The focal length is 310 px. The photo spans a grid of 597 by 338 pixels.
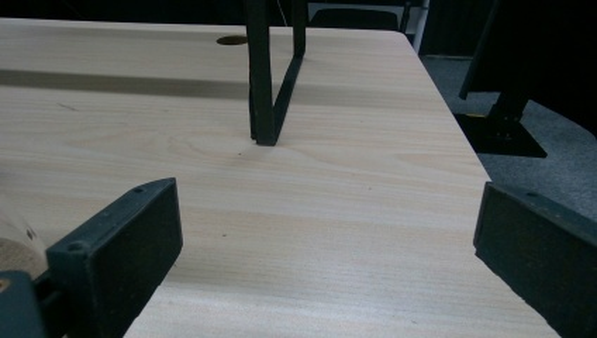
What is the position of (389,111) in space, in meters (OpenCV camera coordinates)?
(0.080, -0.050, 0.269)

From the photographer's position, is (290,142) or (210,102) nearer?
(290,142)

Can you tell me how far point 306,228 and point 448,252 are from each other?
73mm

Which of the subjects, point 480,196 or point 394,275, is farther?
point 480,196

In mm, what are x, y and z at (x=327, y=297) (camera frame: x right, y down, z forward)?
(13, 57, 134)

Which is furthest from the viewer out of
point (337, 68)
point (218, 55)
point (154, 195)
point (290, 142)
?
point (218, 55)

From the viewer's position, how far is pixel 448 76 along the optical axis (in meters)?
1.922

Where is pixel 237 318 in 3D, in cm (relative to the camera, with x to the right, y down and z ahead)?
(-2.5, 6.3, 12.7)

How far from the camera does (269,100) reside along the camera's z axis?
7.84 inches

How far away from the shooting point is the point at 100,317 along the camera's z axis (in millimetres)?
59

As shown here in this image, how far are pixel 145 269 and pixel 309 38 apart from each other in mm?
431

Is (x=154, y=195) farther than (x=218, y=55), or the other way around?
(x=218, y=55)

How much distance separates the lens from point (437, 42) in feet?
6.862

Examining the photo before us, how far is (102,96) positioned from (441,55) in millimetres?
2325

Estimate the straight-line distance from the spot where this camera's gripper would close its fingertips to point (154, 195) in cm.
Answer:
5.7

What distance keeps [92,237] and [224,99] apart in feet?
0.792

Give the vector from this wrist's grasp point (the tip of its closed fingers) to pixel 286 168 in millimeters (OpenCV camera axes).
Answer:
(-16, -7, 94)

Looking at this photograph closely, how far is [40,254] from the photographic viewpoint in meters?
0.103

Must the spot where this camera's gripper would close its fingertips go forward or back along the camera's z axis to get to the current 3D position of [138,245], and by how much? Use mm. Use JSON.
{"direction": "back", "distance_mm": 42}

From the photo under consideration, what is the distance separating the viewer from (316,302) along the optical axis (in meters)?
0.133

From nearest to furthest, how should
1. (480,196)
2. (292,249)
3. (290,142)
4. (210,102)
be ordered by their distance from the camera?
(292,249) < (480,196) < (290,142) < (210,102)

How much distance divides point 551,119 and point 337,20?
3.934ft

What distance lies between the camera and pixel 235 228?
16.5 cm

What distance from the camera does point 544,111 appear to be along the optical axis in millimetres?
1604

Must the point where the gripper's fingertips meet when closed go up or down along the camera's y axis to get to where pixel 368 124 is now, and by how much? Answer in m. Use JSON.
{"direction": "up", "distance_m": 0.043}

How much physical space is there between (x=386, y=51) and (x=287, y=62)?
13.6 centimetres

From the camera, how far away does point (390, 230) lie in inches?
6.48
